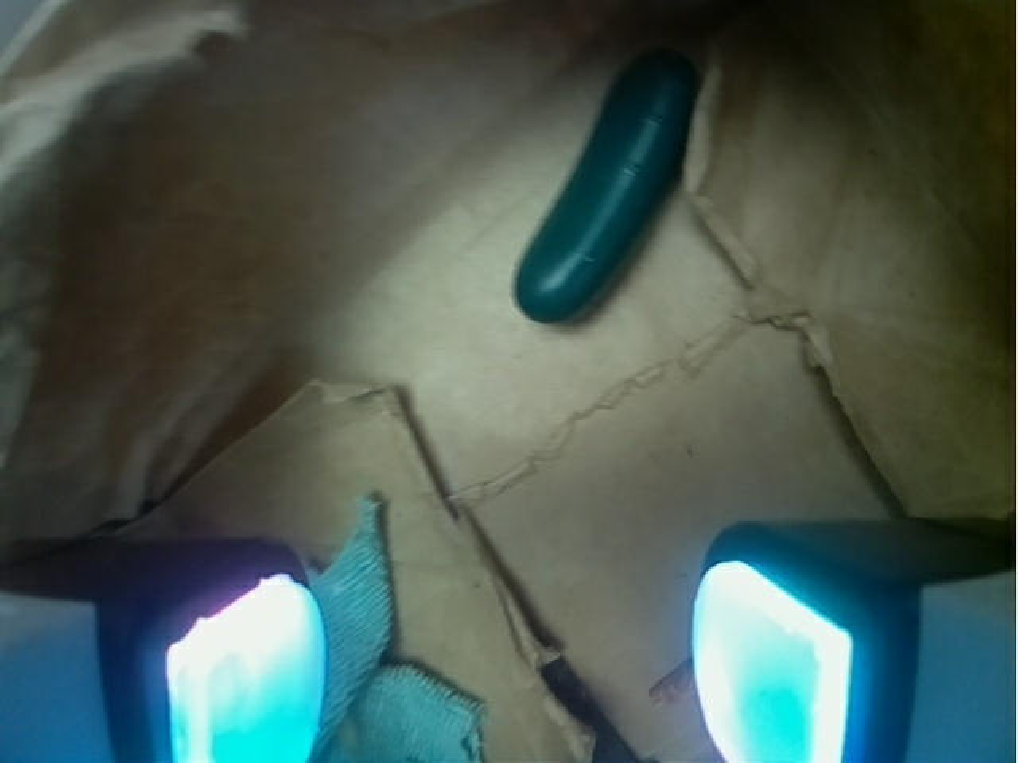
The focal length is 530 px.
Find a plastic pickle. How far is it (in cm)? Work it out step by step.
Pixel: (610, 186)
Endpoints: (546, 323), (684, 56)
Size in the image = √((684 − 546)² + (323 − 56)²) = 301 px
True size ≈ 7.2 cm
Distance from the camera = focal length × true size ÷ size in the image = 530 × 7.2 ÷ 301 = 12.7 cm
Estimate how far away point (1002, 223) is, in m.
0.12
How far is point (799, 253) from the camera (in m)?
0.13
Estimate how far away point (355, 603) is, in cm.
15.6
